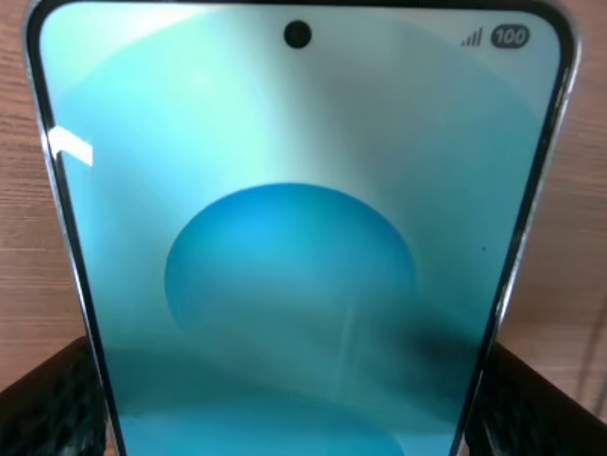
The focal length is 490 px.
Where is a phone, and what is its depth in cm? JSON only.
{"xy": [298, 131], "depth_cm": 6.7}
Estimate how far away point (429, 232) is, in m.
0.07
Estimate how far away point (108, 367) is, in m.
0.09
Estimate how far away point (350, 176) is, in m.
0.07
